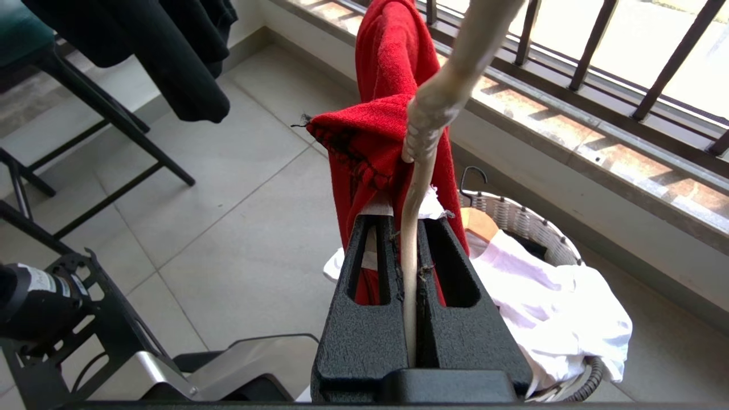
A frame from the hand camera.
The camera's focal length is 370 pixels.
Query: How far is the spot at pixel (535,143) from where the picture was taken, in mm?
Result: About 806 mm.
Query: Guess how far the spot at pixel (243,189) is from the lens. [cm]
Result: The depth is 120.1 cm.
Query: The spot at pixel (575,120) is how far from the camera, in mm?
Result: Its depth is about 785 mm.
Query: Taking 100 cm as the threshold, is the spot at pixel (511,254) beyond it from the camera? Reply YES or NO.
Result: NO
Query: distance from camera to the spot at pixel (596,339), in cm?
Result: Somewhere near 48.2 cm.
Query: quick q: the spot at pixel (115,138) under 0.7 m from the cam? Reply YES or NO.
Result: NO
